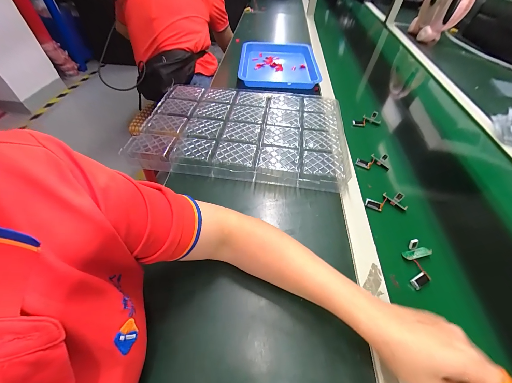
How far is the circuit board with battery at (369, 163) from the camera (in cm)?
50.0
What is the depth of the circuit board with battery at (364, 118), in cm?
59.5
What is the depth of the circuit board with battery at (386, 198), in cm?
43.0
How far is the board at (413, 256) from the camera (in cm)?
35.2
